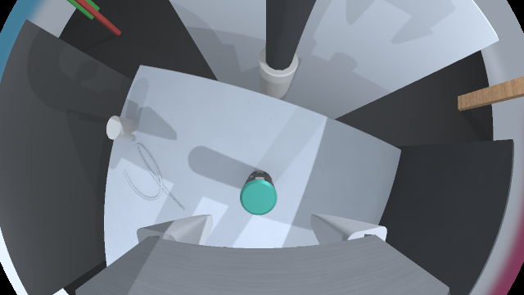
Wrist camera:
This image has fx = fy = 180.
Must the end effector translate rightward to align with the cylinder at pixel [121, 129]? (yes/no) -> No
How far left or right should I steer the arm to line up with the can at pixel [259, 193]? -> 0.3 centimetres to the left
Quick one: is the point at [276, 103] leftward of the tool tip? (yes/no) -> No
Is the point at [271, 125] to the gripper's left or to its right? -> Right
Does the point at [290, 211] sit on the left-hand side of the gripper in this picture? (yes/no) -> No
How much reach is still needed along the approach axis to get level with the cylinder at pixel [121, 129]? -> 16.9 centimetres
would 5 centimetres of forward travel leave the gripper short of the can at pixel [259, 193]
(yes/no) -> Yes
